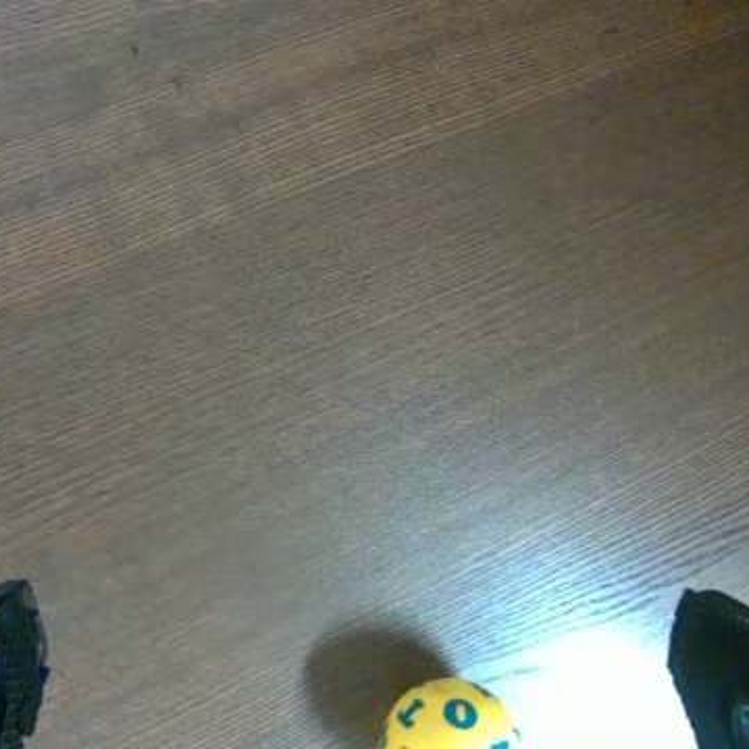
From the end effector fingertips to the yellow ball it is 222 millimetres.
